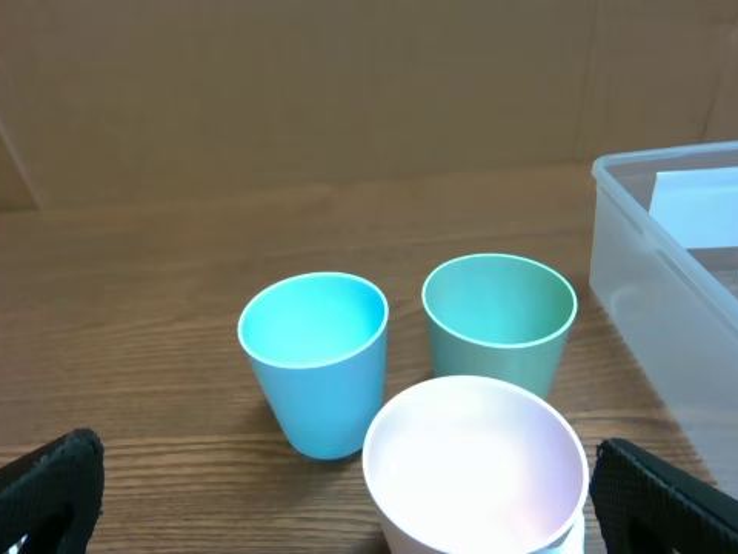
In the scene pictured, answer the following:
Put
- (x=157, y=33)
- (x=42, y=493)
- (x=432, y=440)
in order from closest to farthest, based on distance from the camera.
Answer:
(x=42, y=493) → (x=432, y=440) → (x=157, y=33)

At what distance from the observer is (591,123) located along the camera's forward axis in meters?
0.570

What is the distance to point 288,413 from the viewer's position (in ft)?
0.824

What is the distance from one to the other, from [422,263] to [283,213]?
18.5cm

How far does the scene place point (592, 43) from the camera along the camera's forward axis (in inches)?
20.63

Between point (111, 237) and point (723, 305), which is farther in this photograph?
point (111, 237)

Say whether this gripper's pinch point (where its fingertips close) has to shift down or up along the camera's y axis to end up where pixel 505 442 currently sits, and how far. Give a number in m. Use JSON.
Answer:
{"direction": "down", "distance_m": 0.036}

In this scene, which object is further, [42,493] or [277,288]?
[277,288]

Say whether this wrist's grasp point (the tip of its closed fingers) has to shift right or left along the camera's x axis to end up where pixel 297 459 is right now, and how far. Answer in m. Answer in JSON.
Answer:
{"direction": "left", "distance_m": 0.036}

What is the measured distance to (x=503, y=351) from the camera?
22.3 cm

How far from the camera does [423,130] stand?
0.567 metres

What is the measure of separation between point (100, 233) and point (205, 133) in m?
0.161

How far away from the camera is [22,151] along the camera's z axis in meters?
0.575

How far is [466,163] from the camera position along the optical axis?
1.939 ft

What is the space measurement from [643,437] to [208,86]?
50.9cm

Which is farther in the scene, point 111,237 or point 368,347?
point 111,237

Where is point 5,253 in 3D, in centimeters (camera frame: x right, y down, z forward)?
(-39.4, -2.6, 52.3)

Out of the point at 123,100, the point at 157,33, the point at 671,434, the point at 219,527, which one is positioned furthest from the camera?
the point at 123,100

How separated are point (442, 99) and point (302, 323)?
14.30 inches

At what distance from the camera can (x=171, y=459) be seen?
0.285 metres

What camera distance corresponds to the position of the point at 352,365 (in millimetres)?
231

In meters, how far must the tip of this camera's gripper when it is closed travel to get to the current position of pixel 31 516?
0.052

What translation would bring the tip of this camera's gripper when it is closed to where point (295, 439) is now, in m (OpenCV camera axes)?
(-0.036, 0.054, 0.174)

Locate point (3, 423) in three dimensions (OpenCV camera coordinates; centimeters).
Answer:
(-24.0, 9.6, 31.6)

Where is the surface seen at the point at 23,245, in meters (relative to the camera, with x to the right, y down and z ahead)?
(-0.380, -0.035, 0.533)

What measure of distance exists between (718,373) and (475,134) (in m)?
0.394

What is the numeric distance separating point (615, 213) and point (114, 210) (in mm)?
539
